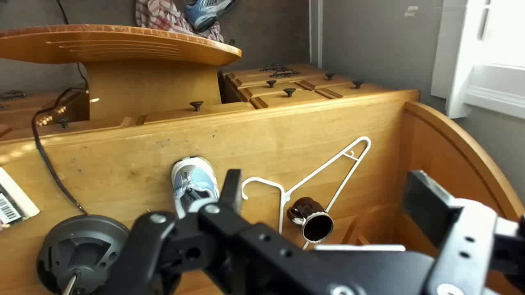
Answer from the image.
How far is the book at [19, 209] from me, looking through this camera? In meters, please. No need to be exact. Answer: 0.53 meters
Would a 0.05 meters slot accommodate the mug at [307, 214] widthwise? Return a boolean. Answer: false
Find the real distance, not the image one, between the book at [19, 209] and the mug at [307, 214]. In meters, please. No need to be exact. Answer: 0.54 meters
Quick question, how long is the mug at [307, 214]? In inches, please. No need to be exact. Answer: 4 inches
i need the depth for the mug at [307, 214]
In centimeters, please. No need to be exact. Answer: 64 centimeters
